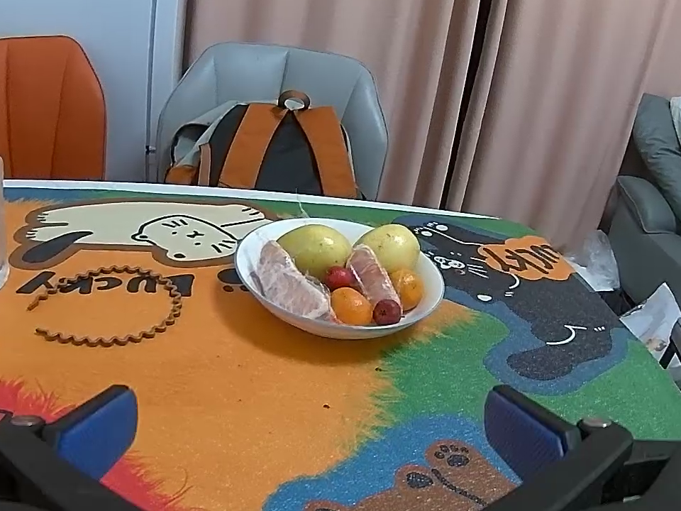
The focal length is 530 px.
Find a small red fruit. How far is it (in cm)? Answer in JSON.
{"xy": [387, 311], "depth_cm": 46.7}
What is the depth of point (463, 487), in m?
0.344
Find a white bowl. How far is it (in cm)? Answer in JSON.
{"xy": [249, 250], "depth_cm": 53.0}
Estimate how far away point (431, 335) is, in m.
0.505
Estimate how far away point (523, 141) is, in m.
1.879
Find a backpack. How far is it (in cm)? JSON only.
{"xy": [265, 147], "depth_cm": 97.9}
